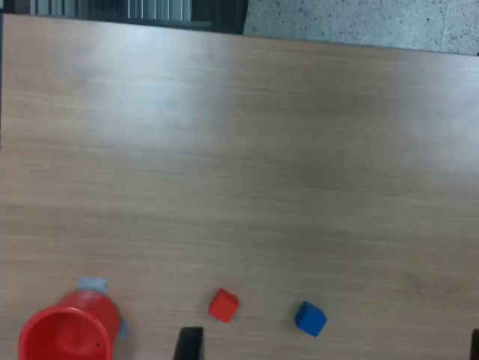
Taking the camera as the origin, where is the red cup? Express it as x, y, z in metres along x right, y down, z forward. Answer: (-0.189, 0.173, 0.540)
